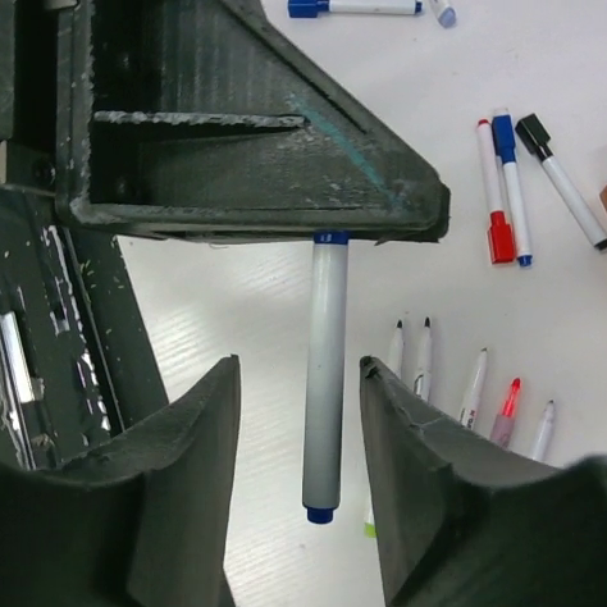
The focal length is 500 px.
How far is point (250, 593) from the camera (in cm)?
30.5
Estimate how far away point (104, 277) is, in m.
0.38
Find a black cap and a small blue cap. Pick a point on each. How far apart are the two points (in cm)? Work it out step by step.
Black cap: at (533, 135), depth ≈ 33.7 cm
Small blue cap: at (316, 515), depth ≈ 12.3 cm
Difference across the image ≈ 22.7 cm
Depth difference = 33.7 - 12.3 = 21.4 cm
Total distance = sqrt(difference across the image^2 + depth difference^2) = sqrt(22.7^2 + 21.4^2) = 31.2 cm
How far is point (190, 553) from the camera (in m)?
0.09
